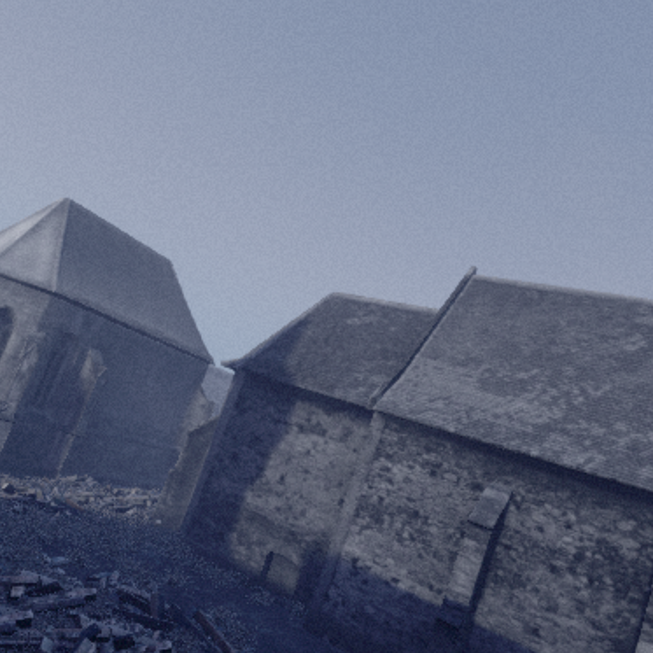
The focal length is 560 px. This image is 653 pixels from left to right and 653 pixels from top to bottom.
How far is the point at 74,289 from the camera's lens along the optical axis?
25077 millimetres

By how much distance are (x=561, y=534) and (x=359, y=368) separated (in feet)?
28.2

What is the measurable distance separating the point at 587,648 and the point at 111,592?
11.5 metres

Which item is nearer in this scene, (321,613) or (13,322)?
(321,613)

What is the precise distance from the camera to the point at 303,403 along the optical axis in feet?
64.8

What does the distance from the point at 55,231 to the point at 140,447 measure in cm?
1107

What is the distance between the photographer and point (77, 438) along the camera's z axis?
961 inches

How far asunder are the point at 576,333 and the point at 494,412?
4.34 meters

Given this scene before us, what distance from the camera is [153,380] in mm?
28976

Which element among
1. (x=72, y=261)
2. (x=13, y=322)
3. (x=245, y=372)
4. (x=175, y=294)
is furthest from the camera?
(x=175, y=294)

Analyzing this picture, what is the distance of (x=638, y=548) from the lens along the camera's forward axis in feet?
42.3

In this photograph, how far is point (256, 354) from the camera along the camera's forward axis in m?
21.7

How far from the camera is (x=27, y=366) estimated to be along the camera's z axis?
73.9ft

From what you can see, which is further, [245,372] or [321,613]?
[245,372]

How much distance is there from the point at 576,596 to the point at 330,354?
37.1 feet

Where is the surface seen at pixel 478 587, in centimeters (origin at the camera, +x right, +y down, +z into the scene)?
(397, 682, 1390)

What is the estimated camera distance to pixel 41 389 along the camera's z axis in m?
24.5

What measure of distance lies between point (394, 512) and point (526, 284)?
984cm

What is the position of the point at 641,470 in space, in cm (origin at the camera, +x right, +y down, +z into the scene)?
(784, 360, 1334)

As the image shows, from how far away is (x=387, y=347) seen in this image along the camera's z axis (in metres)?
20.6

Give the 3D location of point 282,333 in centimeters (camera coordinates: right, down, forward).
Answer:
(-172, 39, 2270)

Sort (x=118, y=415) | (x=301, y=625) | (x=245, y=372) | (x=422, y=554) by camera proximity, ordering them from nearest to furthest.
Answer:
(x=422, y=554), (x=301, y=625), (x=245, y=372), (x=118, y=415)

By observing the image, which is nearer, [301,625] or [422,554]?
[422,554]
